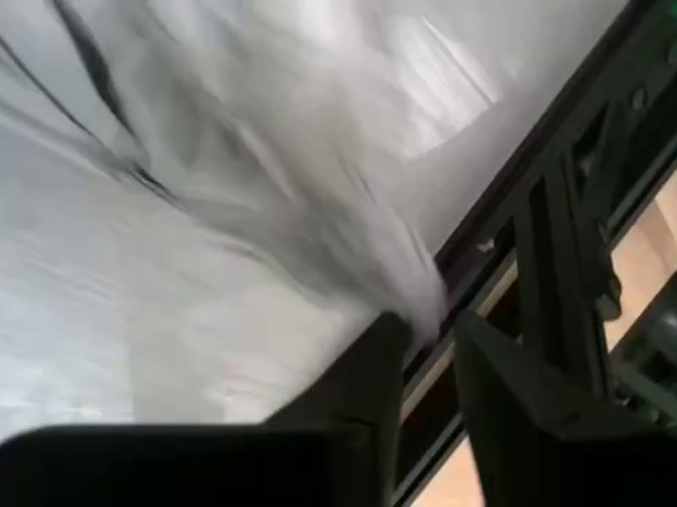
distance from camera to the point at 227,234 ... 14 centimeters.
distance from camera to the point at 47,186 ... 11 centimeters.
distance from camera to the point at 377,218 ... 15 centimeters.
